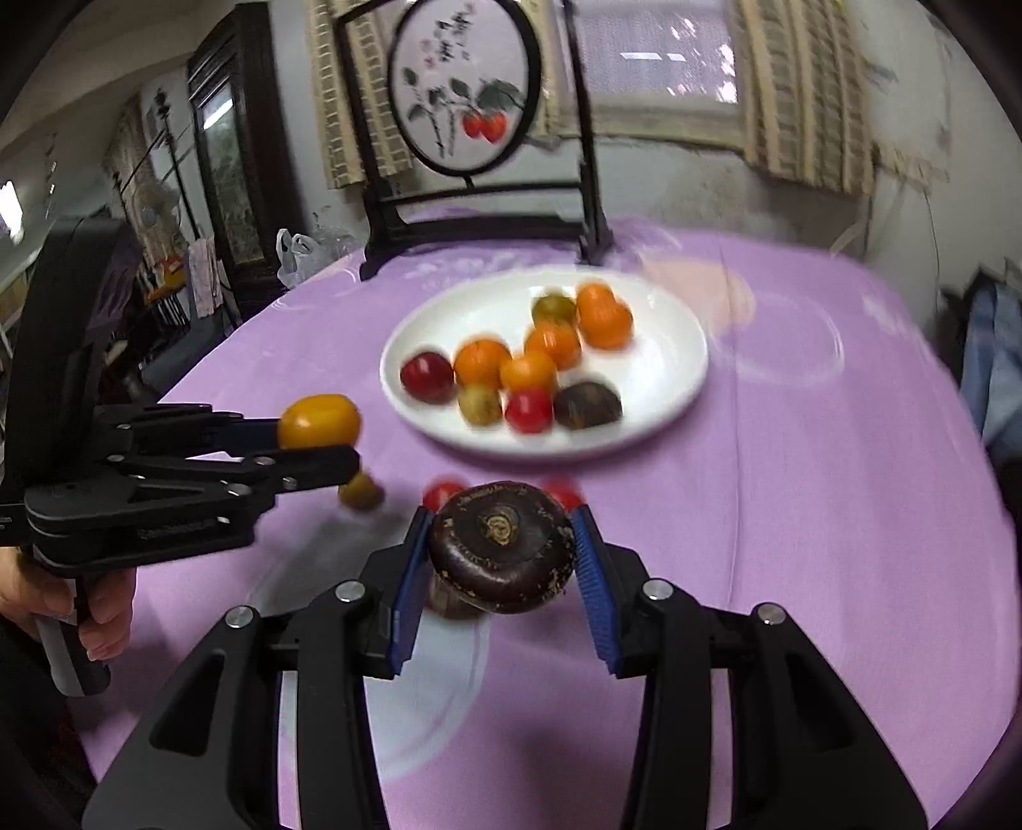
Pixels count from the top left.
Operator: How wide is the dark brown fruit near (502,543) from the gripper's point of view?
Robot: 4.1 cm
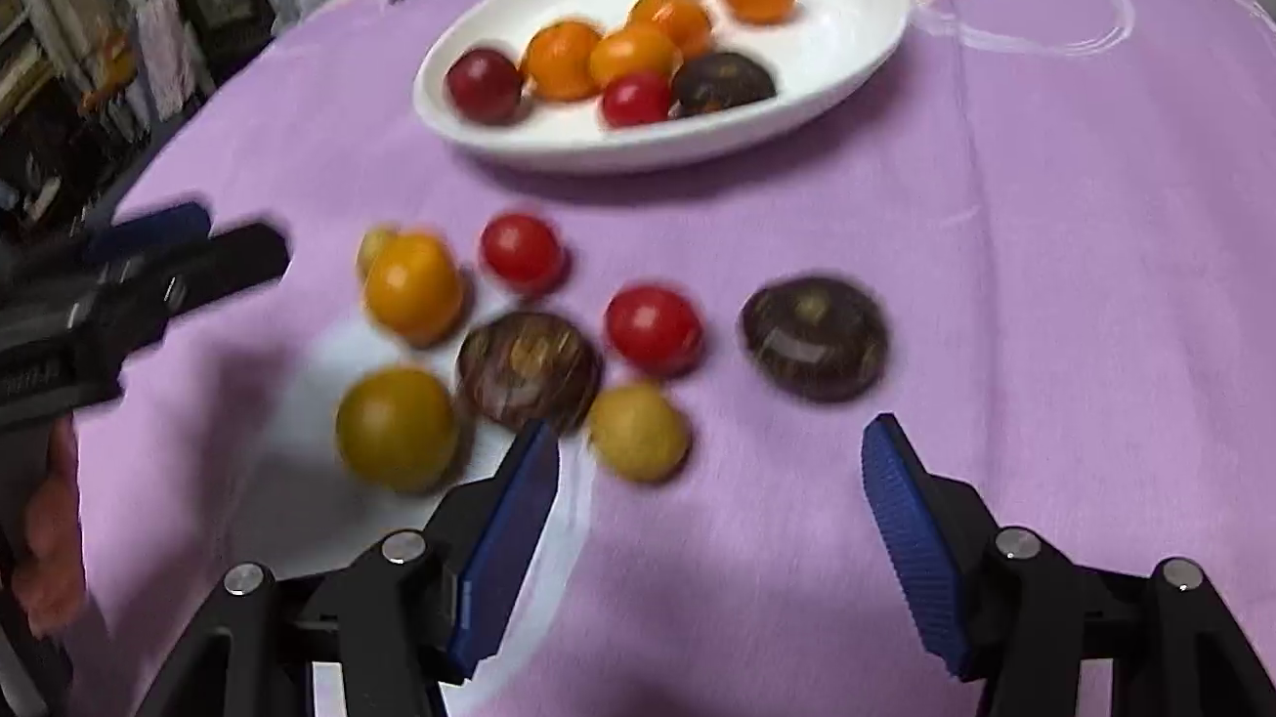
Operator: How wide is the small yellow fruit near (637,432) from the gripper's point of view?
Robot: 2.8 cm
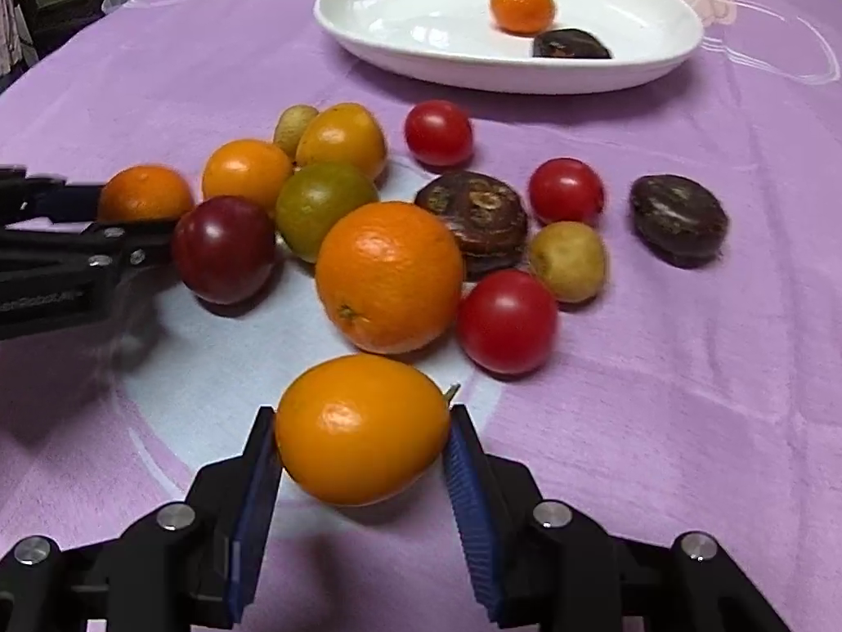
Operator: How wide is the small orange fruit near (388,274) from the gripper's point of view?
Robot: 4.2 cm
